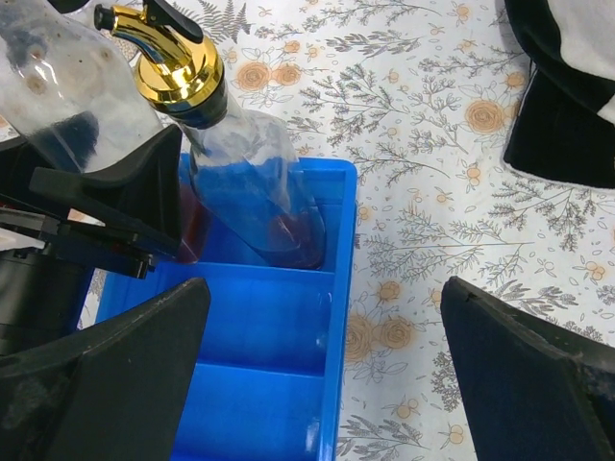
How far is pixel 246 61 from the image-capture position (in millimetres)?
493

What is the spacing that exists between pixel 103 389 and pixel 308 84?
0.436 metres

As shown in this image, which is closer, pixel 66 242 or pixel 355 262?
pixel 66 242

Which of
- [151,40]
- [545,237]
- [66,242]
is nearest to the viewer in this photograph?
[151,40]

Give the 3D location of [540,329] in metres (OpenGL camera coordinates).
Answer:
(0.052, -0.022, -0.090)

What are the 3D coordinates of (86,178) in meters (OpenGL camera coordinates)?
(-0.092, 0.022, -0.176)

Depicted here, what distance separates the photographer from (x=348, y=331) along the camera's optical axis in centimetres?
38.3

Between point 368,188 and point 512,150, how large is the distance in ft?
0.470

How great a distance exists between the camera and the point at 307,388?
0.370 metres

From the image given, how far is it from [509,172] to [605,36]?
134mm

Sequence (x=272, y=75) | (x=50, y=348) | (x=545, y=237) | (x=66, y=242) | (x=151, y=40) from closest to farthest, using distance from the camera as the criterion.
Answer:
(x=50, y=348) → (x=151, y=40) → (x=66, y=242) → (x=545, y=237) → (x=272, y=75)

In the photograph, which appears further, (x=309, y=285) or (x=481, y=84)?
(x=481, y=84)

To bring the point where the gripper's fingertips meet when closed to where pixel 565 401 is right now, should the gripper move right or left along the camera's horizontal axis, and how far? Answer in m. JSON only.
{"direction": "right", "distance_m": 0.039}

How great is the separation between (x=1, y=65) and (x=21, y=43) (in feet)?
0.046

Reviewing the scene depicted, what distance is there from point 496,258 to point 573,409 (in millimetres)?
341

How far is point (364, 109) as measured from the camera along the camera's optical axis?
0.449 m

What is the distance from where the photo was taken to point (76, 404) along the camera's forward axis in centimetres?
7.4

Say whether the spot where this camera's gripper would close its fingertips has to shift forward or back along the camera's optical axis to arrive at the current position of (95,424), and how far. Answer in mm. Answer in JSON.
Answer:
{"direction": "back", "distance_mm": 69}

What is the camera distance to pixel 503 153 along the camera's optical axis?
1.343 feet

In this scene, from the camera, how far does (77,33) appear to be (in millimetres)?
199

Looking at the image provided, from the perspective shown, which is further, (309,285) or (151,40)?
(309,285)

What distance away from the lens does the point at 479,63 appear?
44.4 cm

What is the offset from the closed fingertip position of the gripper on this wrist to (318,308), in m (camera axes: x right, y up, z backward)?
(0.005, -0.054, -0.241)

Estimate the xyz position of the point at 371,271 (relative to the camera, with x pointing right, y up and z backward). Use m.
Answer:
(0.061, -0.039, -0.396)

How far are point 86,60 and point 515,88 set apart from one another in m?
0.402

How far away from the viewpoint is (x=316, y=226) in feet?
1.148

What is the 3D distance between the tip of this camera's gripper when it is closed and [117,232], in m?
0.124
